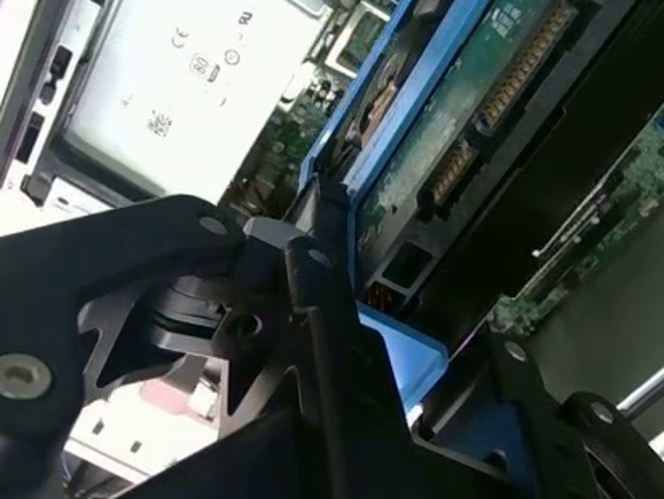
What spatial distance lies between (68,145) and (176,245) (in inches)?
8.98

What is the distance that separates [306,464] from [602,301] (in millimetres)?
397

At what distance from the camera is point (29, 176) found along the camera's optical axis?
0.986ft

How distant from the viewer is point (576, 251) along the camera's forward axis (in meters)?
0.452

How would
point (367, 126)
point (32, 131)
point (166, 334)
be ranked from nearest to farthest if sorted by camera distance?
1. point (166, 334)
2. point (367, 126)
3. point (32, 131)

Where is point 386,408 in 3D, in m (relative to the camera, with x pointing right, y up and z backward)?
(0.007, -0.021, -0.082)

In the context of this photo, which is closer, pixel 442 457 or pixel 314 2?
pixel 442 457

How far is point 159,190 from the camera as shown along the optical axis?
0.309 m

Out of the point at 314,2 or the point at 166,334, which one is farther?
the point at 314,2

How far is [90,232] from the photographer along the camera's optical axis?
0.094 meters

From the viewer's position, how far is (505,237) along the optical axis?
0.416 feet

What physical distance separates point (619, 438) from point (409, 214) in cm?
5.7

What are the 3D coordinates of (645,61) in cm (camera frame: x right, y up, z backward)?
(5.5, 3.3, -11.2)

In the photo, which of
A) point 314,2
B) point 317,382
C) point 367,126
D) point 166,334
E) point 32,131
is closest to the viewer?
point 317,382

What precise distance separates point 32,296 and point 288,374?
0.035 meters

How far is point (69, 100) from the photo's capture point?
11.32 inches

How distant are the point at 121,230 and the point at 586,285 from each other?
42.3 centimetres

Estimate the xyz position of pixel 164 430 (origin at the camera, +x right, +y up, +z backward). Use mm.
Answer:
(-160, -173, -603)

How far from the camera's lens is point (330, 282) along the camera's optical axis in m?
0.108

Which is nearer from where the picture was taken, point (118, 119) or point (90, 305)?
point (90, 305)

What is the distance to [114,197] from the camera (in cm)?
30.5

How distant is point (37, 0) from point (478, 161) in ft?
0.706

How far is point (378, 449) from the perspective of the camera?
0.074 meters
